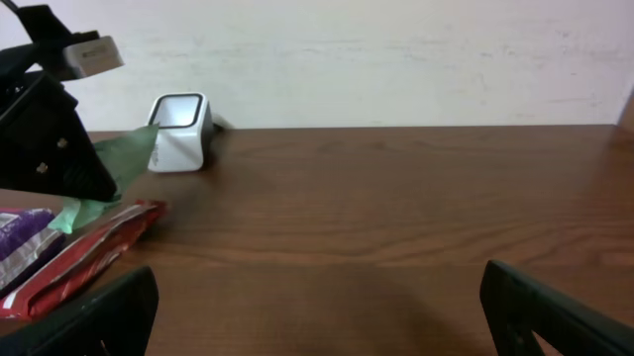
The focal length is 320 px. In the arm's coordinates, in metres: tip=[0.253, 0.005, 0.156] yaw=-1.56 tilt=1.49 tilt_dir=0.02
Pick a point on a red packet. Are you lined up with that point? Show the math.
Red packet: pixel (84, 258)
Where the gripper would land if lowered straight down: below the image
Offset right in the image ≈ -0.218 m
Offset up in the image ≈ 0.149 m
Image right, in the arm's axes = (cos(yaw), sin(yaw)) = (cos(-1.56), sin(-1.56)) = (0.011, -1.000)
Image up, in the arm's axes = (-sin(yaw), cos(yaw)) = (1.000, 0.011)
Move = offset right × image right + offset up × image up = -0.218 × (0.011, -1.000) + 0.149 × (1.000, 0.011) = (0.147, 0.220) m
New position = tip + move = (0.253, 0.005) + (0.147, 0.220) = (0.400, 0.225) m
Distance to move = √(0.147² + 0.220²) = 0.265 m
Lined up (within 0.02 m)? 0.265 ≥ 0.02, so no
